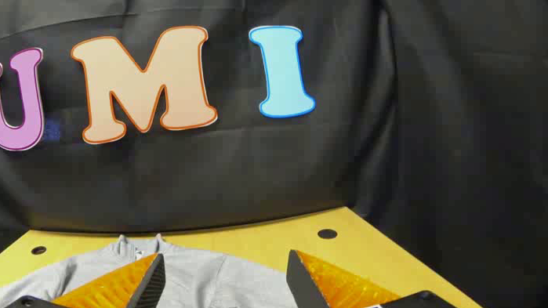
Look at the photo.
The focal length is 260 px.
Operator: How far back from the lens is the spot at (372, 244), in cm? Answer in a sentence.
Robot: In this image, the depth of the spot at (372, 244) is roughly 59.3 cm.
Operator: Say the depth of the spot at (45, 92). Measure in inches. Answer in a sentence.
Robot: The range from the camera to the spot at (45, 92) is 16.6 in.
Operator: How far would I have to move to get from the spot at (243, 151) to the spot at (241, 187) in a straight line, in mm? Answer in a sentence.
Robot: A string stretched from the spot at (243, 151) to the spot at (241, 187) would measure 115 mm.
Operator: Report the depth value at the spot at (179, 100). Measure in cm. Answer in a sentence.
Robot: The estimated depth of the spot at (179, 100) from the camera is 59.9 cm.
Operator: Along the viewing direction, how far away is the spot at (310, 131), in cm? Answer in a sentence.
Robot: From the viewpoint of this photo, the spot at (310, 131) is 75.4 cm away.
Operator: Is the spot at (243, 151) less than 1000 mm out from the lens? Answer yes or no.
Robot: Yes.
